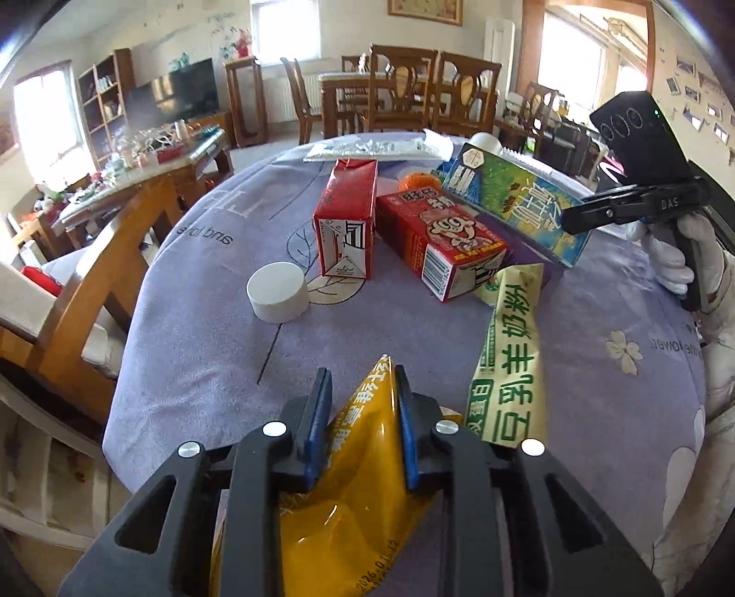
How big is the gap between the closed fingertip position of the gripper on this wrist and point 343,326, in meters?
0.033

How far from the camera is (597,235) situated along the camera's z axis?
0.215 meters

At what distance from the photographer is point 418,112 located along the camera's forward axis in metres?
1.615

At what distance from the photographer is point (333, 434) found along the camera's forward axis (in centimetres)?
9.0

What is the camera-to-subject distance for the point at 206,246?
19.9 centimetres

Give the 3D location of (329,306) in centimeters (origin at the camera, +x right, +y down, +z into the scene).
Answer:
(-1.7, -0.1, 15.8)

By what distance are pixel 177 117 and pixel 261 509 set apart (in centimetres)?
391.3

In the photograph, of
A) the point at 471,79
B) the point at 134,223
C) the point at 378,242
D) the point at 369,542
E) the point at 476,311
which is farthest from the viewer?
the point at 471,79

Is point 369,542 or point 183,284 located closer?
point 369,542

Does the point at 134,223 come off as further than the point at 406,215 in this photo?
Yes

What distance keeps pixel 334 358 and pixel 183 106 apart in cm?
381.0

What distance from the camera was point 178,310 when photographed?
0.156 m

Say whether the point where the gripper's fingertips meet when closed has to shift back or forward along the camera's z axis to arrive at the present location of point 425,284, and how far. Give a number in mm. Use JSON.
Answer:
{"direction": "forward", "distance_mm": 33}

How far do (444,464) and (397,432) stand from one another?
22 millimetres

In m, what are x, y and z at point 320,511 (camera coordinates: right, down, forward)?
(-0.012, 0.062, 0.071)

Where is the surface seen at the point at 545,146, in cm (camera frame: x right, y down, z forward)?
(212.9, -187.2, 237.5)

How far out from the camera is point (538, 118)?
2.006 m

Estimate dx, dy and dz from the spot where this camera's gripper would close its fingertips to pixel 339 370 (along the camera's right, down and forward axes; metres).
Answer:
(-0.010, -0.006, 0.001)

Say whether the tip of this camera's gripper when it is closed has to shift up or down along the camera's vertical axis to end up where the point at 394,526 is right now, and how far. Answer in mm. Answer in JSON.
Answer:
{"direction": "down", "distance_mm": 29}

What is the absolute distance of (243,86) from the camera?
2.306 metres

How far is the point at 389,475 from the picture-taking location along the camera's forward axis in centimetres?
7.3

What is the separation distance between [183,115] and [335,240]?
3771 mm

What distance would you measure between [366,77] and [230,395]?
2.028m

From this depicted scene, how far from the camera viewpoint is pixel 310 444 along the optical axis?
0.072 metres

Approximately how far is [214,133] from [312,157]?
2.092 m

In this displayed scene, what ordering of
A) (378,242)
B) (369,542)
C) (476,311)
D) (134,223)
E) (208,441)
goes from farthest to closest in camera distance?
(134,223)
(378,242)
(476,311)
(208,441)
(369,542)

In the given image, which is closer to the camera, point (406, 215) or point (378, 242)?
point (406, 215)
